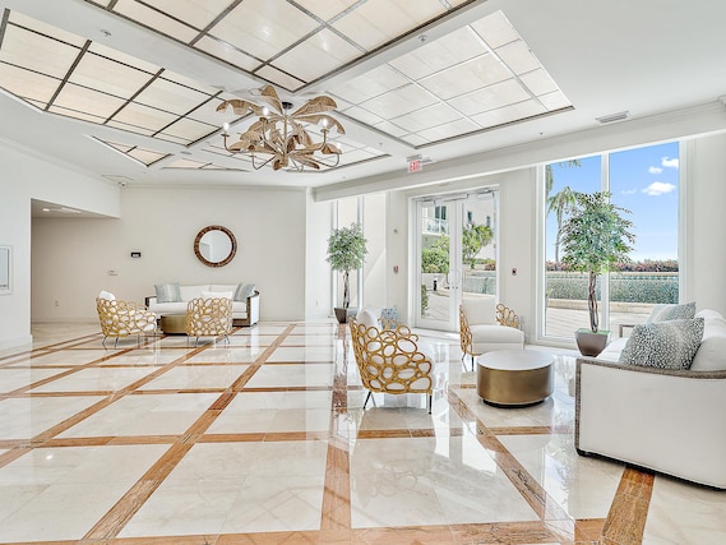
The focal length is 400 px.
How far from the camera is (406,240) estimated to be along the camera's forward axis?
28.6ft

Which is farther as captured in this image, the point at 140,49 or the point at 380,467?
the point at 140,49

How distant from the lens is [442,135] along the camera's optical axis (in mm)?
5940

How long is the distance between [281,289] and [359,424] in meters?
6.85

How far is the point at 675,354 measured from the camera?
2.35 m

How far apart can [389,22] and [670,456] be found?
11.8ft

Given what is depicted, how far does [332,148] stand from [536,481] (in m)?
3.96

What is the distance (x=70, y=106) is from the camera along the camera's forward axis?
4989mm

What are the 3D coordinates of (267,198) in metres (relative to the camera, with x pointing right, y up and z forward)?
(-2.32, 1.80, 9.74)

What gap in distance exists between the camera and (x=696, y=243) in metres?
5.16

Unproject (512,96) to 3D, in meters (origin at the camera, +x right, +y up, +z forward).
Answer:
(1.71, 2.02, 4.55)

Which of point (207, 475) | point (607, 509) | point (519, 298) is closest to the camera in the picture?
point (607, 509)

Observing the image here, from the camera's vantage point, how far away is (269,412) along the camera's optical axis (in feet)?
11.6

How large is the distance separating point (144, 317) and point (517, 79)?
257 inches

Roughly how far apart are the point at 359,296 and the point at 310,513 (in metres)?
8.43

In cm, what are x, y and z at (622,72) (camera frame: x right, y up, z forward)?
(255, 197, 389)

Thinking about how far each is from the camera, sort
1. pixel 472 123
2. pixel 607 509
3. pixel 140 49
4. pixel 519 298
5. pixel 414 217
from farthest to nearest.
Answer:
pixel 414 217 > pixel 519 298 > pixel 472 123 > pixel 140 49 > pixel 607 509

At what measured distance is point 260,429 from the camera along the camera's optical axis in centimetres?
315

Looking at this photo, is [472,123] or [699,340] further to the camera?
[472,123]

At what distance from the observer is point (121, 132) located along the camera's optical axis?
230 inches

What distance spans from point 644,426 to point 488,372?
1373 mm

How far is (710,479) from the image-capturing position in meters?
2.19
